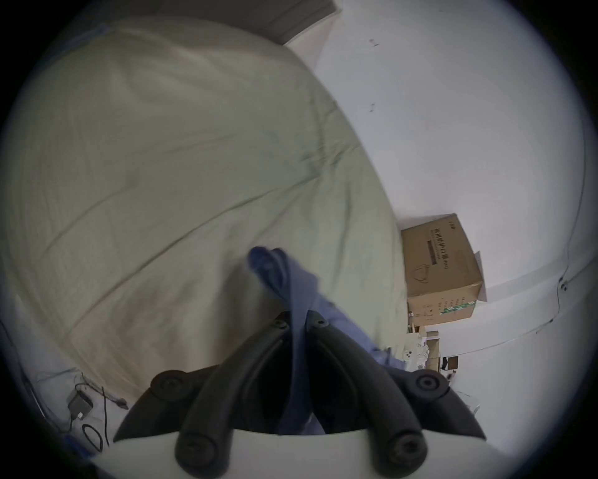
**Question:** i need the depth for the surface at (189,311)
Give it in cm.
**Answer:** 10.1 cm

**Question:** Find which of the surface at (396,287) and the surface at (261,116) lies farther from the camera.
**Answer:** The surface at (396,287)

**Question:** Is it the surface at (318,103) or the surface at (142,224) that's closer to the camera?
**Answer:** The surface at (142,224)

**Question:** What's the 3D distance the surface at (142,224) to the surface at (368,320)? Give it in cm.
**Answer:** 40.6 cm

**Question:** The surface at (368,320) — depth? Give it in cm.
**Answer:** 34.3 cm

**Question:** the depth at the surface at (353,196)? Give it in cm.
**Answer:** 43.4 cm

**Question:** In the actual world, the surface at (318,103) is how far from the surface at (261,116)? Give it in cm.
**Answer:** 39.1 cm

